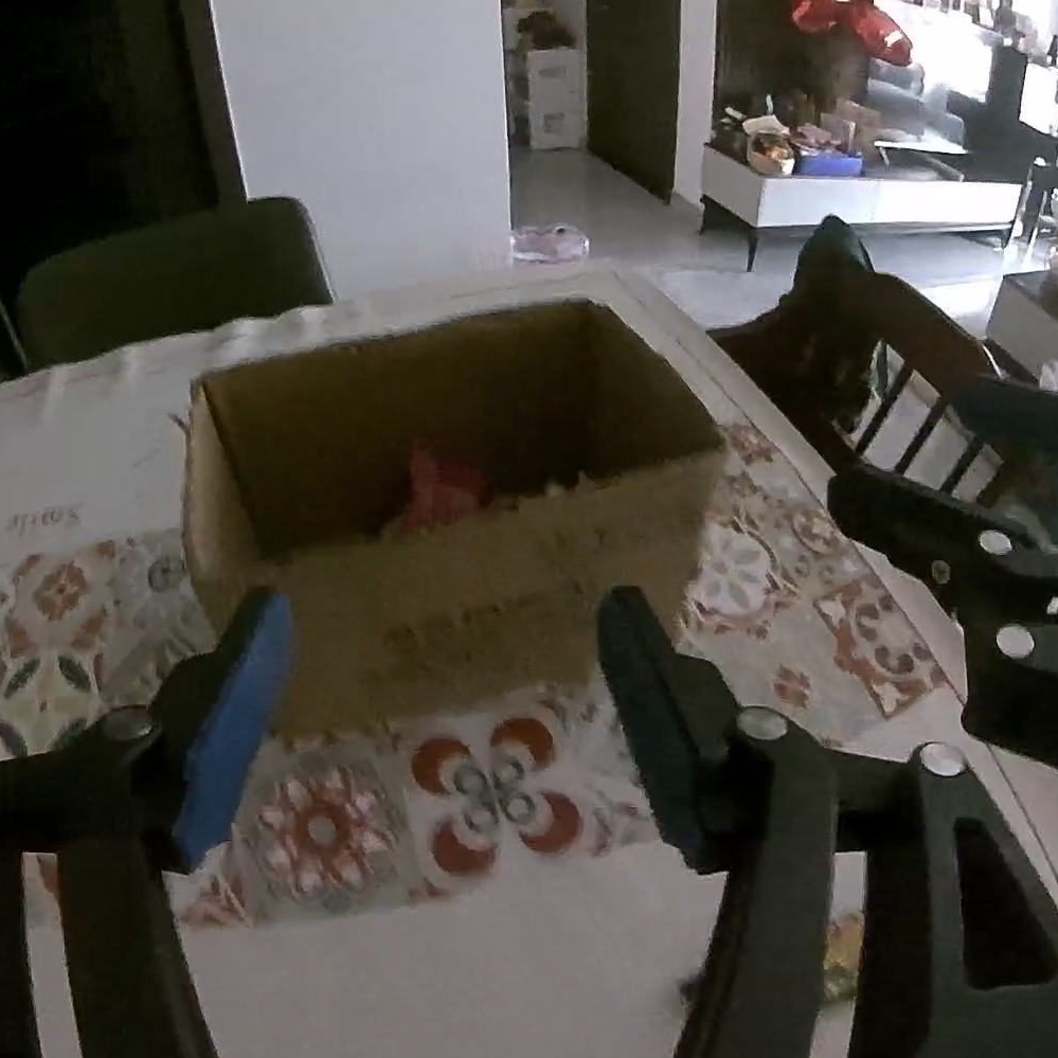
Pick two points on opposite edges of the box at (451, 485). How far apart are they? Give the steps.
Physical size: about 20.4 cm
Edge pixels: (420, 330), (495, 695)
Size in the image = sqrt((495 - 420)^2 + (695 - 330)^2) = 373 px
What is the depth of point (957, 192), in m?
2.17
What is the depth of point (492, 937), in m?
0.24
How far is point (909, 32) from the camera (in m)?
1.93
